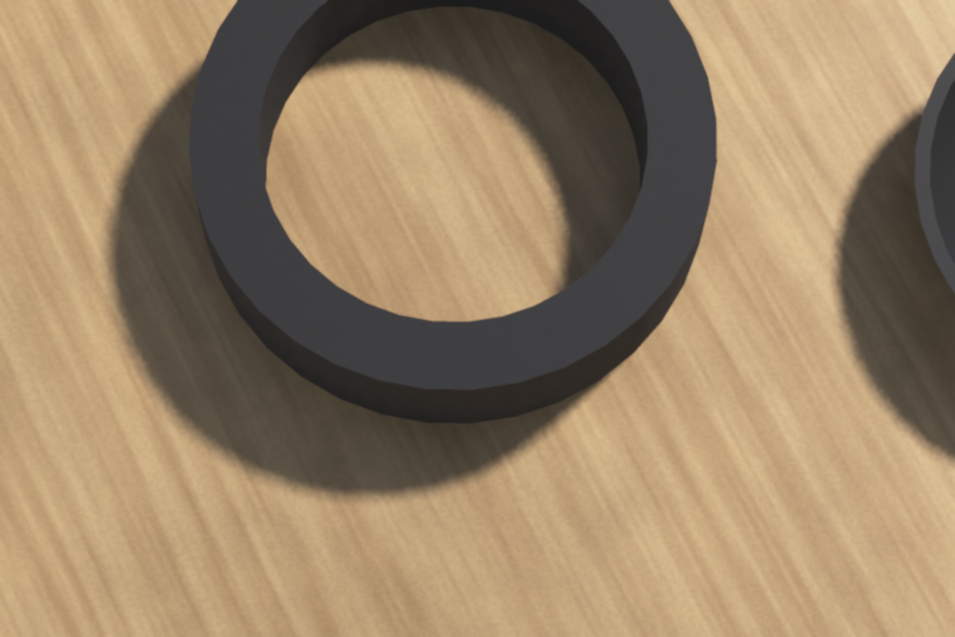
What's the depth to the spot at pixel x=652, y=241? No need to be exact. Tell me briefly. 56 cm from the camera.
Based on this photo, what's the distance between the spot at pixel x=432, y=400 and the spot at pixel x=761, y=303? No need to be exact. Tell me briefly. approx 7 cm
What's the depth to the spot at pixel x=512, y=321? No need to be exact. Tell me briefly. About 55 cm.
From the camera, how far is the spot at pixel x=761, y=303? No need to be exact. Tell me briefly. 58 cm.
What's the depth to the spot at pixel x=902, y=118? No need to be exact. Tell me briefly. It's roughly 59 cm from the lens.
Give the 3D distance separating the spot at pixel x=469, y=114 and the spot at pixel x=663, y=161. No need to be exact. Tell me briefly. Looks like 5 cm.
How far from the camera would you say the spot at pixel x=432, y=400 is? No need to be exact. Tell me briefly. Roughly 56 cm from the viewpoint.
